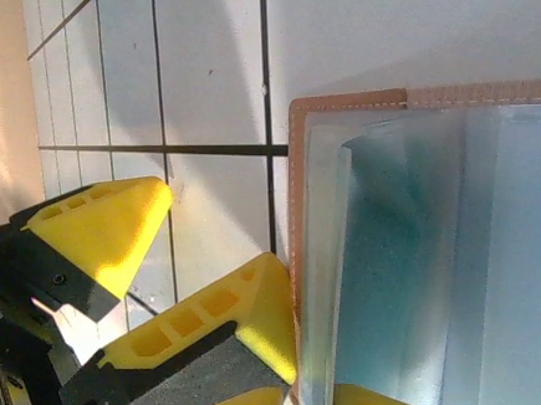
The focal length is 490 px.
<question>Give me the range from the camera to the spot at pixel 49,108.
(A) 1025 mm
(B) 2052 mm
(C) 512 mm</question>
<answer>C</answer>
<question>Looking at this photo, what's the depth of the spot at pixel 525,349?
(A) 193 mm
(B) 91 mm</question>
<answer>B</answer>
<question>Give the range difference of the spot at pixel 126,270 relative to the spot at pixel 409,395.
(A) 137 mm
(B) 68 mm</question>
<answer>A</answer>
